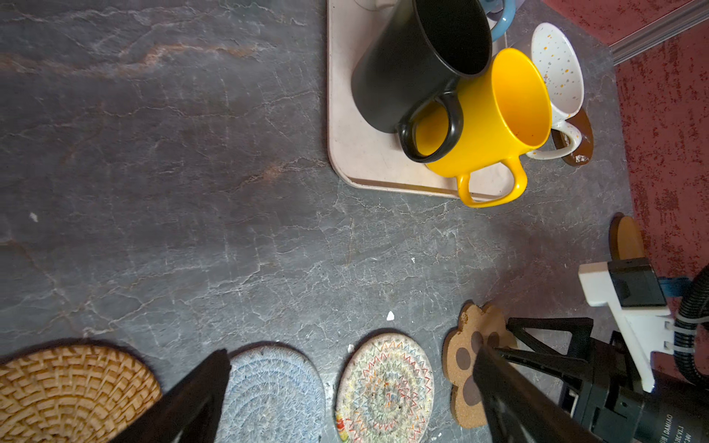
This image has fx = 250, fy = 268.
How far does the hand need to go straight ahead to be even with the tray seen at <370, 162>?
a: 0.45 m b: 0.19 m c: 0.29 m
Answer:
b
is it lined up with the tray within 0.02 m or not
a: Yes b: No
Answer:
b
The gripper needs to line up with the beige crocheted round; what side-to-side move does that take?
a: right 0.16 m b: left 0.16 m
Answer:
b
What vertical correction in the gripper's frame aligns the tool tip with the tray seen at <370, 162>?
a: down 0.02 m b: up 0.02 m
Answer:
b
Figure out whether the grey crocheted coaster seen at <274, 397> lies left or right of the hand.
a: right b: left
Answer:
b
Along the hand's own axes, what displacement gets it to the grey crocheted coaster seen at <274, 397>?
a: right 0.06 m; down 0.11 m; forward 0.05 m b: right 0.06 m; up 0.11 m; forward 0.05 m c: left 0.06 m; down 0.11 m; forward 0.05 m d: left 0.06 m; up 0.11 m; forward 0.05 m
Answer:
c
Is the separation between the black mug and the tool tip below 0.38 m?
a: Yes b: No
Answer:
a
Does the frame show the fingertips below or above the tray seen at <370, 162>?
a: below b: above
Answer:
a
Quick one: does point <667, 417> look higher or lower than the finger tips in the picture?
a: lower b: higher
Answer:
a
